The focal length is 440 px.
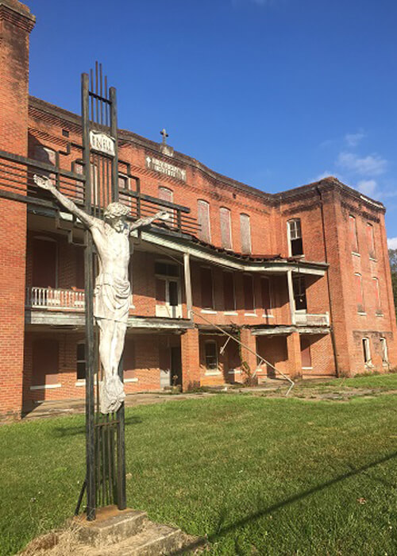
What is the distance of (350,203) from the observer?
92.7 feet

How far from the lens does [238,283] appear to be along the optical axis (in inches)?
983

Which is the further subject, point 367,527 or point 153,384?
point 153,384

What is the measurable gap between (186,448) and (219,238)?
59.7 feet

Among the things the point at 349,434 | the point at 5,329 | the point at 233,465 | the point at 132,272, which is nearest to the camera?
the point at 233,465

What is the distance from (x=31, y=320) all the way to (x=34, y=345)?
299cm

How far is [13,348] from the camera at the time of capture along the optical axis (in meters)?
12.5

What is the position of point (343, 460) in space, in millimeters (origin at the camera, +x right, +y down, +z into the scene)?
(2095, 2635, 6402)

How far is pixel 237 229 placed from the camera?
26.4 m

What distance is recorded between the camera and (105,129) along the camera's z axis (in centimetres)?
514

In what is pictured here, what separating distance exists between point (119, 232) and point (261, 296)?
22.6 m

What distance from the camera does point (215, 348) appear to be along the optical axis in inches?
929

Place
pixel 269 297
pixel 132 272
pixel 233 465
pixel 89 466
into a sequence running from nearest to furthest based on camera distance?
pixel 89 466
pixel 233 465
pixel 132 272
pixel 269 297

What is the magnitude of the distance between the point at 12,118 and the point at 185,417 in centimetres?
1012

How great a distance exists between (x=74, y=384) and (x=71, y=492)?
39.5 ft

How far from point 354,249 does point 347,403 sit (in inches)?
676

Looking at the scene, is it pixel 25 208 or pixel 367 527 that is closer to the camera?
pixel 367 527

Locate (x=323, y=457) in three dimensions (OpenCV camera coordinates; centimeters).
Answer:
(186, 267, 658)

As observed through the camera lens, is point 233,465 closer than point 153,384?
Yes

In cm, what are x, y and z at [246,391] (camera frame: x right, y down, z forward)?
(187, 445, 1728)

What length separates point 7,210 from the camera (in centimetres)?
1284

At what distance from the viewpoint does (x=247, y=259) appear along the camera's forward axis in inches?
912

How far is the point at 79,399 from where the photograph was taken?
55.2 ft
